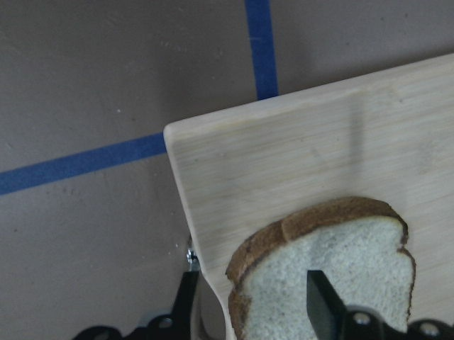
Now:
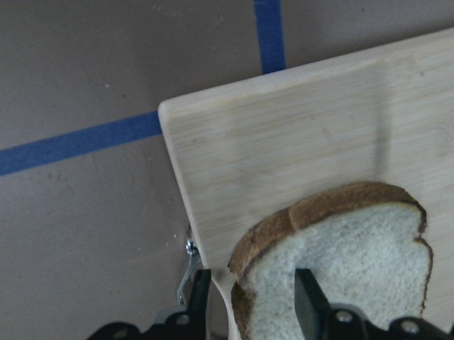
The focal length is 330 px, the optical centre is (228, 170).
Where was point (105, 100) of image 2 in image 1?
[116, 123]
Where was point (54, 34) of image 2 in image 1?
[74, 66]
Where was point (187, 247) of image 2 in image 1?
[188, 256]
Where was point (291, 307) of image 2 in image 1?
[284, 313]
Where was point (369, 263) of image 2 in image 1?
[357, 272]
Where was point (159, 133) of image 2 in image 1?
[164, 152]
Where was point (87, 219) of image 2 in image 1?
[97, 230]
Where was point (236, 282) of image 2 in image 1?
[233, 289]
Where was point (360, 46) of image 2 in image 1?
[345, 75]
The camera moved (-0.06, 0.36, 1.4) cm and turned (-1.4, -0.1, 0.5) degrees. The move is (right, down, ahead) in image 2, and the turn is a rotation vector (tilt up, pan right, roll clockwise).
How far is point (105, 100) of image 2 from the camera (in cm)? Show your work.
In image 1: (116, 123)
Lens distortion: small
Corrected for the turn = (116, 123) rotated by (1.4, 0.1, -0.5) degrees = (116, 116)
Disparity in y = 116 − 100 = 16 px
Pixels from centre = 116 − 170 = -54 px
Depth = (focal length × move down − pixels from centre × move ahead) / disparity = (330 × 0.36 − (-54) × 1.4) / 16 = (118.8 − (-75.6)) / 16 = 194.4 / 16 = 12.2 cm
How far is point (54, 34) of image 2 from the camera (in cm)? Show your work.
In image 1: (74, 66)
Lens distortion: small
Corrected for the turn = (74, 66) rotated by (1.4, 0.1, -0.5) degrees = (73, 59)
Disparity in y = 59 − 34 = 25 px
Pixels from centre = 59 − 170 = -111 px
Depth = (focal length × move down − pixels from centre × move ahead) / disparity = (330 × 0.36 − (-111) × 1.4) / 25 = (118.8 − (-155.4)) / 25 = 274.2 / 25 = 11.0 cm
